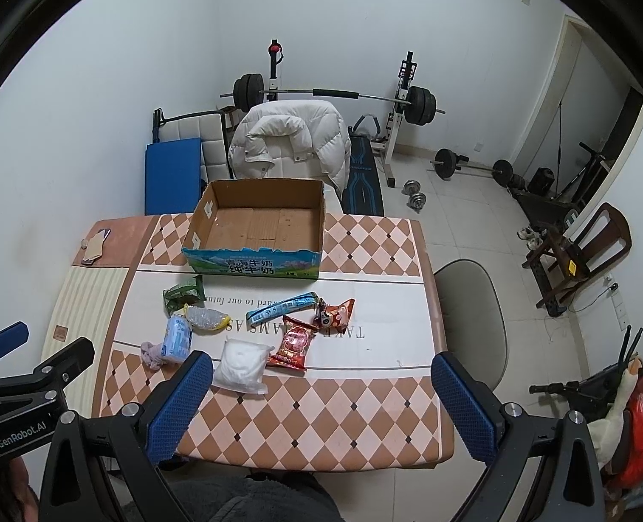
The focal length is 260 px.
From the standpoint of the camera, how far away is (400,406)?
463 millimetres

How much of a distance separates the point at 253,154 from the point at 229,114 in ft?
3.166

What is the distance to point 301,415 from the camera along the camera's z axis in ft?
1.465

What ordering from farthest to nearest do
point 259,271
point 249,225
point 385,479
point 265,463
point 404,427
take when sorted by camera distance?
point 385,479
point 249,225
point 259,271
point 404,427
point 265,463

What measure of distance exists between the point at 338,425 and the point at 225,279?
42.5cm

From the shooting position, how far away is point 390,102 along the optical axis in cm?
186.7

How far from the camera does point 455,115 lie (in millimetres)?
1905

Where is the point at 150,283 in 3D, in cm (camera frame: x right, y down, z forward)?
(-45.9, 5.4, 59.5)

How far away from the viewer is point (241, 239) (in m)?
0.683

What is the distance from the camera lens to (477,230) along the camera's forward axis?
5.814 ft

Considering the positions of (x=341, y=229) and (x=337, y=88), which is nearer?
(x=341, y=229)

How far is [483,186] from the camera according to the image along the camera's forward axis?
2162mm

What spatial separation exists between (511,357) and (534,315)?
43.8cm

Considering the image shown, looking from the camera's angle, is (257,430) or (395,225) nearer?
(257,430)

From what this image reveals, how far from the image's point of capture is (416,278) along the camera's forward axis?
25.55 inches

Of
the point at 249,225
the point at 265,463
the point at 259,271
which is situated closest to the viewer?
the point at 265,463

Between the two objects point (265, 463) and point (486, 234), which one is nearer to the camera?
point (265, 463)

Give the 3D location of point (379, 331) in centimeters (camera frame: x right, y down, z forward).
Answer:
(12.9, 15.6, 56.0)

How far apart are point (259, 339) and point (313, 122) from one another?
98.9 centimetres

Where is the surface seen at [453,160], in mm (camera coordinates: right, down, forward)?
(1134, -887, 1948)

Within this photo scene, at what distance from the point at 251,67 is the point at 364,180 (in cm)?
130.1

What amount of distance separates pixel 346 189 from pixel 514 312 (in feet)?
4.625

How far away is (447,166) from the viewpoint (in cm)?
200.8
